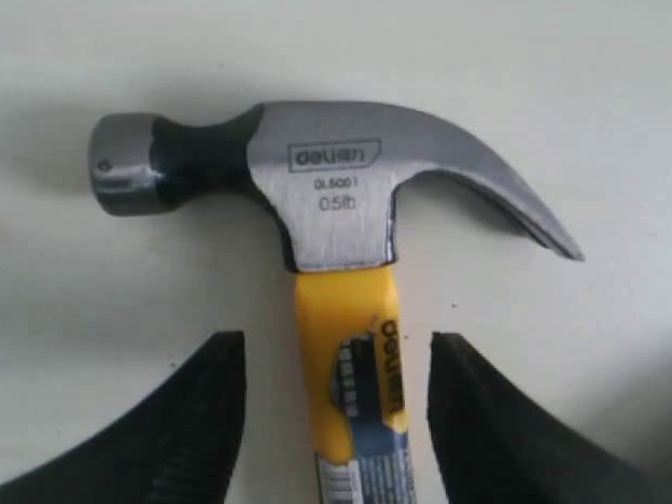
In this picture, how far from the camera is pixel <112, 175>?
A. 6.2 cm
B. 19.3 cm
C. 34.2 cm
D. 10.9 cm
Answer:
D.
From pixel <405, 291>, how far is the hammer at <350, 209>?
A. 8.5 cm
B. 40.2 cm
C. 3.9 cm
D. 18.4 cm
Answer:
C.
how far away is the hammer at <350, 209> from the camera in this shot
A. 25.1 cm
B. 16.8 cm
C. 11.2 cm
D. 7.5 cm
Answer:
C.
How much distance separates the camera from pixel <612, 182>?
A. 14.0 cm
B. 2.0 cm
C. 3.8 cm
D. 7.3 cm
Answer:
A.
In terms of distance to the camera, which is greater: pixel <211, 260> or pixel <527, 490>?
A. pixel <527, 490>
B. pixel <211, 260>
Answer:
B.
how much farther is pixel <529, 252> compared to pixel <232, 134>
A. 3.1 cm
B. 4.5 cm
Answer:
A.
